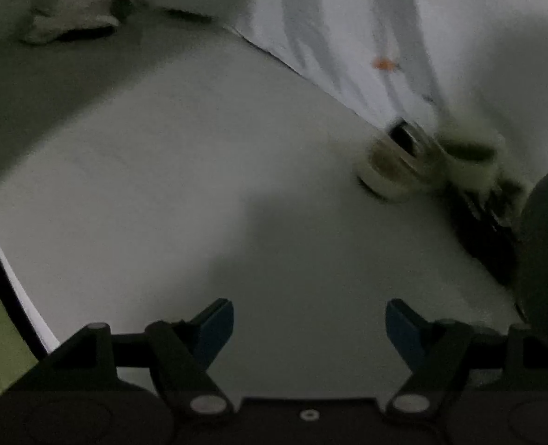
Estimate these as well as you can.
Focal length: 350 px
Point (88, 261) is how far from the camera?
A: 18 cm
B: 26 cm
B
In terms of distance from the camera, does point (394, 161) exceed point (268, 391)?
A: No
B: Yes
B
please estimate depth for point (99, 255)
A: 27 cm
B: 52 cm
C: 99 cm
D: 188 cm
A
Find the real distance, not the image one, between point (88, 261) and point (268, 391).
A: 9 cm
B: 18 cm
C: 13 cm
B
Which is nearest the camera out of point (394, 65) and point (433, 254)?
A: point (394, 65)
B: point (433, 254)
B
